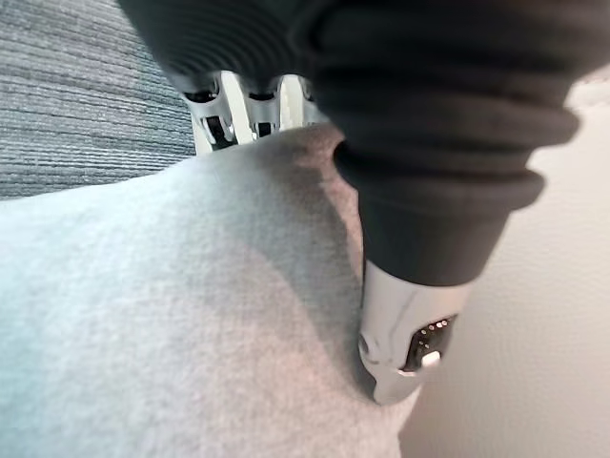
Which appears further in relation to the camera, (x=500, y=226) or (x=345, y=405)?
(x=345, y=405)

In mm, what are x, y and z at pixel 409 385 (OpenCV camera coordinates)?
(30, 45, 89)

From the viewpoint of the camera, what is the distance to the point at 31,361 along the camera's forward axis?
0.311 ft

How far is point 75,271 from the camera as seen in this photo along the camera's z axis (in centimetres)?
11.0

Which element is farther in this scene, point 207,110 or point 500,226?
point 207,110

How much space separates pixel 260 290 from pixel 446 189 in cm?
7.8

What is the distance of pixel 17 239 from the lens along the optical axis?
0.11 metres

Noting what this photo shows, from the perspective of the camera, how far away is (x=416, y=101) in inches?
1.85

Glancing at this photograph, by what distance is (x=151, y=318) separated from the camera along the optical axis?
0.342 feet

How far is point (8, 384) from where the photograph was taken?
0.09m

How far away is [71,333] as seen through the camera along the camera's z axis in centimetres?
10.0

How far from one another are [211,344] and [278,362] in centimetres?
2.5

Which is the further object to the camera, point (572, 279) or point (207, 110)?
point (207, 110)

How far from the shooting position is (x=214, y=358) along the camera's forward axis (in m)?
0.10

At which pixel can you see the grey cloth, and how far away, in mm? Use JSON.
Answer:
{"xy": [143, 335], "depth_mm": 102}

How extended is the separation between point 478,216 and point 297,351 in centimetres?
7.6

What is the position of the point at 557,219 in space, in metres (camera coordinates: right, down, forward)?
(0.083, -0.006, 0.099)
